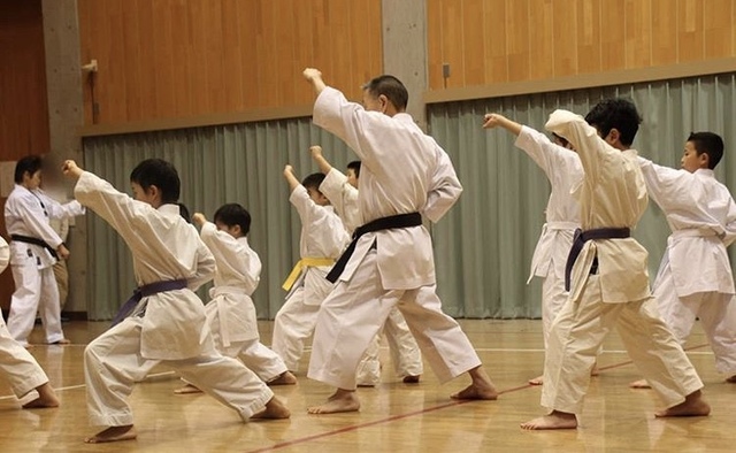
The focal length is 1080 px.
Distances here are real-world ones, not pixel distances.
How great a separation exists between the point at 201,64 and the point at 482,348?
19.1ft

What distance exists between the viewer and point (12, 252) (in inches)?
380

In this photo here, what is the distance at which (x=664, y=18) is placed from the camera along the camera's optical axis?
9219 millimetres

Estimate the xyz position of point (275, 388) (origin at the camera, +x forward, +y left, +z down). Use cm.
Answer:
(603, 51, 90)

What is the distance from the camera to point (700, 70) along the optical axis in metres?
9.02

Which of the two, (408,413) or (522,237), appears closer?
(408,413)

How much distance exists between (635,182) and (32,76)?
35.3ft

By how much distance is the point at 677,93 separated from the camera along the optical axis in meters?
9.26

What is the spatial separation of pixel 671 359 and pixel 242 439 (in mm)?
1748

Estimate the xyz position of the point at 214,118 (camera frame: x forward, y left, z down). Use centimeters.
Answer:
(1195, 169, -119)

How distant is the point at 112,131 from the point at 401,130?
8.34 meters

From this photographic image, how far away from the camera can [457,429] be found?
4348mm

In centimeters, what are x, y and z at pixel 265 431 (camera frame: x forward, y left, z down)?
(447, 42, 85)

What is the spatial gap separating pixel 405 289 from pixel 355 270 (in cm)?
24

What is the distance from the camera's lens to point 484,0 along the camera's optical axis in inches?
398

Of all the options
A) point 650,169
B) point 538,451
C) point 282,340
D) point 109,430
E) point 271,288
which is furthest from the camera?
point 271,288

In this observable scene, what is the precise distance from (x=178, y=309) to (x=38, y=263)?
560cm

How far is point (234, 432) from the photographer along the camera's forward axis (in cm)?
451

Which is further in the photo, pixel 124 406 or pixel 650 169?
pixel 650 169

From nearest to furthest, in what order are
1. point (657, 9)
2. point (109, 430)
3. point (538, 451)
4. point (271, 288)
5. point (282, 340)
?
point (538, 451) < point (109, 430) < point (282, 340) < point (657, 9) < point (271, 288)

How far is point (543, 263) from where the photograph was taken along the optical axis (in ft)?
19.9

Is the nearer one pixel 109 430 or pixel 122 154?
pixel 109 430

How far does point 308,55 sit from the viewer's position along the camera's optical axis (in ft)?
37.0
